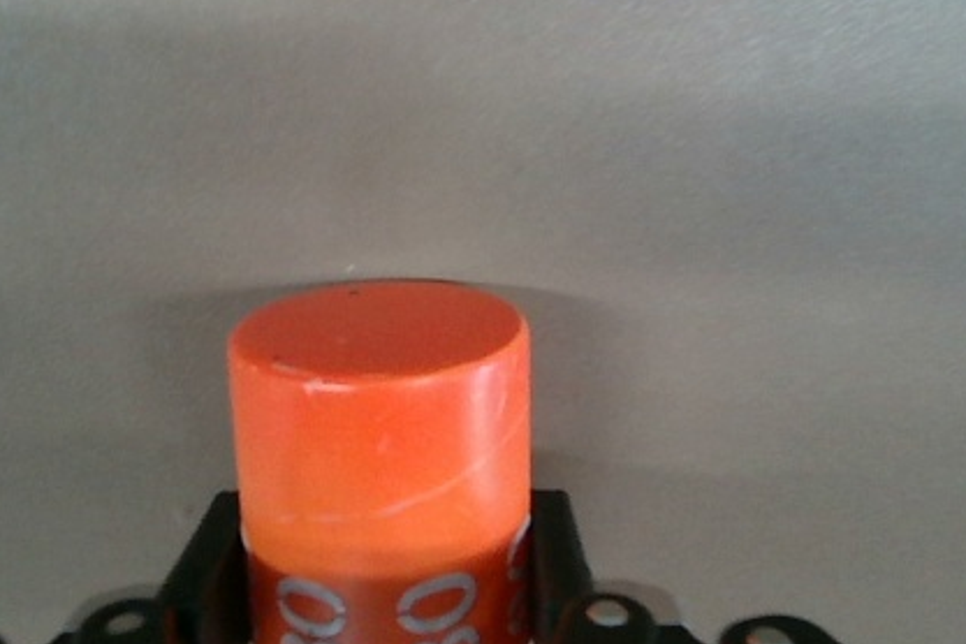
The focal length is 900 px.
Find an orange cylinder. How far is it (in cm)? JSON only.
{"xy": [378, 392], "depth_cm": 12.0}
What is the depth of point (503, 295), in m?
0.162
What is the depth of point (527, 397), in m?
0.139
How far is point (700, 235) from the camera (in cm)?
16.1
